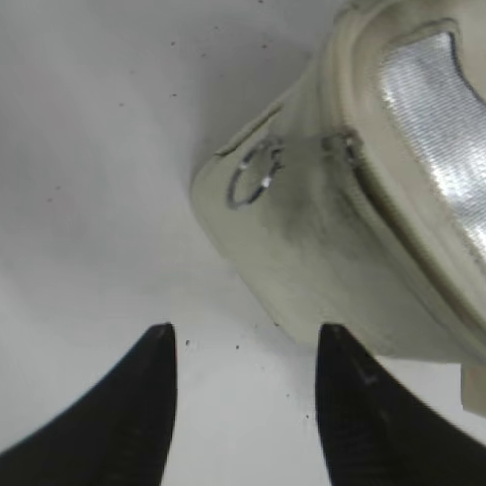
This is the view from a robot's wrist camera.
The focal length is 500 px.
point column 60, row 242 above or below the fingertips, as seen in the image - above
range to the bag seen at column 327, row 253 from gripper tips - 7.8 centimetres
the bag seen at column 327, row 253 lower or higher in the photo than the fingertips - higher
